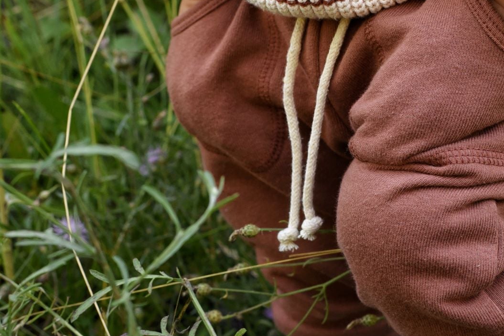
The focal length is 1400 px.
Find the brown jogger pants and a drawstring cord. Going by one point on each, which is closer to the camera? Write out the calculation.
Brown jogger pants: at (401, 191), depth: about 65.7 cm
Drawstring cord: at (297, 140), depth: about 72.6 cm
Comparison: 65.7 < 72.6
Closer to the camera: brown jogger pants
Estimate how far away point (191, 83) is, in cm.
74.9
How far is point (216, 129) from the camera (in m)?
0.753
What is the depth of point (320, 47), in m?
0.718
